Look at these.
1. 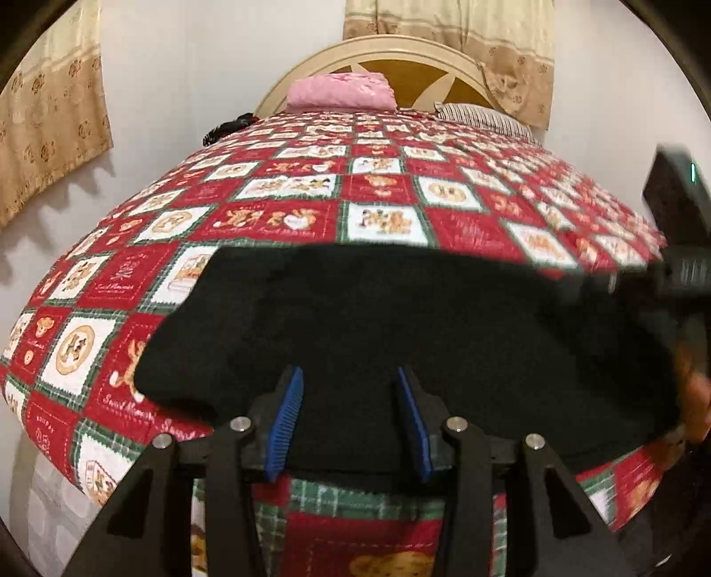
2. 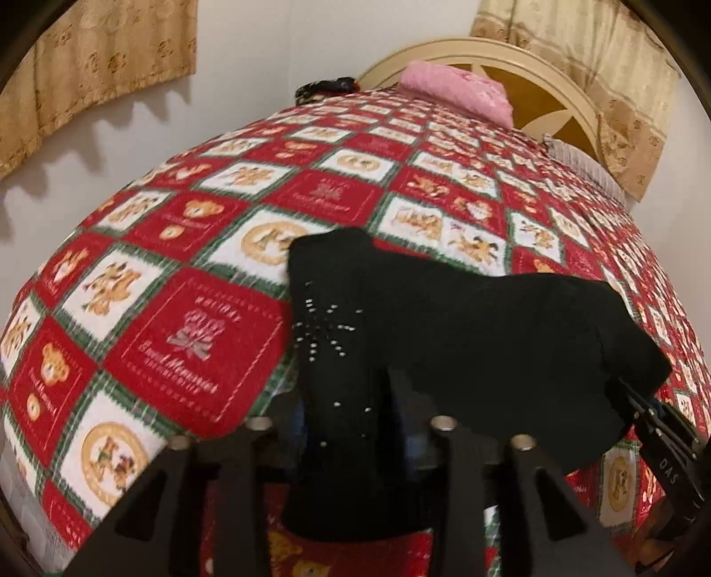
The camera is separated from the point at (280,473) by 6.6 cm.
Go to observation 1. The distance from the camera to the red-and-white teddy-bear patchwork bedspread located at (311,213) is 26.9 cm.
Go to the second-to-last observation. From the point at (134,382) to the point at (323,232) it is 19.4 cm.
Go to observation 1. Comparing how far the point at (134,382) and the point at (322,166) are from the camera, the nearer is the point at (134,382).
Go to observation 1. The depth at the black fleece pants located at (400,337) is 13.7 cm.
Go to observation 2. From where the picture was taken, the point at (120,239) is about 18.2 cm away.
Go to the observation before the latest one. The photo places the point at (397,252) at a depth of 17.7 cm.
